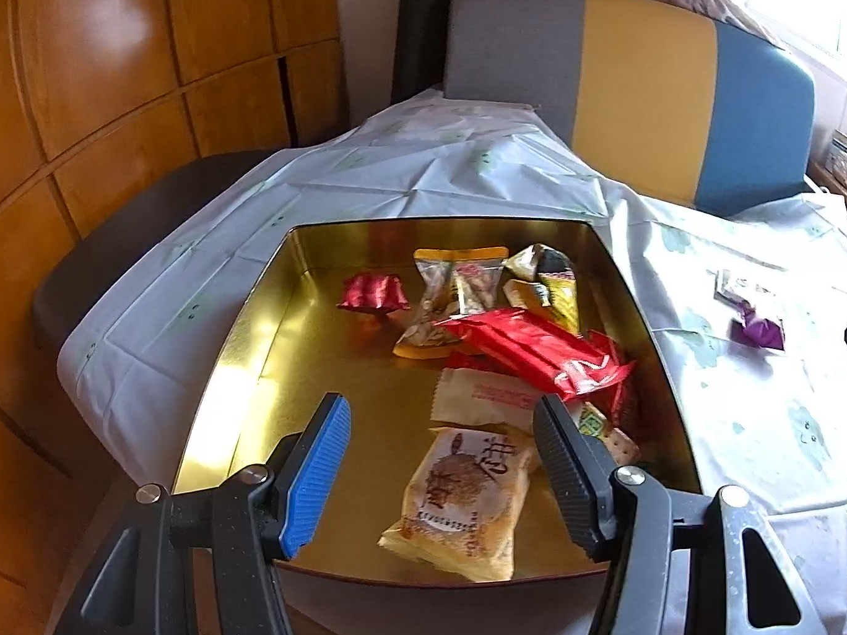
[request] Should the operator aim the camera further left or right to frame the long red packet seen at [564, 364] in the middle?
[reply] right
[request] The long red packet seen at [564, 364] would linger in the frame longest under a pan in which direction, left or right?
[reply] right
